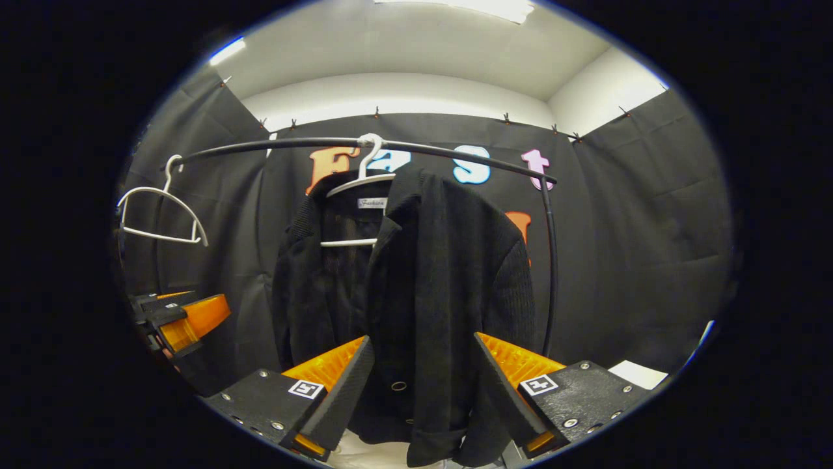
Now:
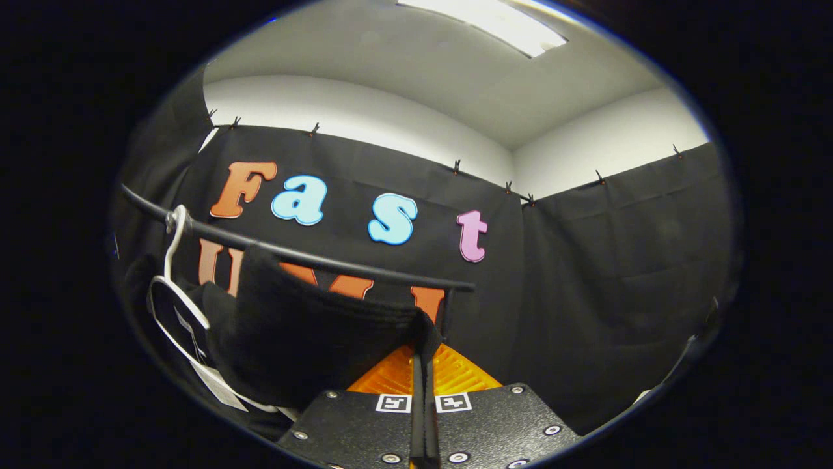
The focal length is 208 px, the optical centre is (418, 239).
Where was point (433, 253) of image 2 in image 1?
[511, 186]
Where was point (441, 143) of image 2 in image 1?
[486, 103]
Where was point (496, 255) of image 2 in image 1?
[562, 184]
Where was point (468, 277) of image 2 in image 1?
[545, 203]
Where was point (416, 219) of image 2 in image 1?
[490, 161]
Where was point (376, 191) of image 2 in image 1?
[452, 146]
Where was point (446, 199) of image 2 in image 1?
[509, 143]
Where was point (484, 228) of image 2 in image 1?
[546, 162]
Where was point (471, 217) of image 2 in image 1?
[533, 155]
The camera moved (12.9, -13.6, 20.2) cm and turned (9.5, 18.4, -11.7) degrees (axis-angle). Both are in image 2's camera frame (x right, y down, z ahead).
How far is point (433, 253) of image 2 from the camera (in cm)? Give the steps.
Same point in image 1: (511, 186)
Lens distortion: too large to triangulate
Depth by eye: about 96.4 cm
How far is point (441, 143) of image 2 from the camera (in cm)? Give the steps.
Same point in image 1: (486, 103)
Lens distortion: too large to triangulate
Depth by eye: about 188.1 cm
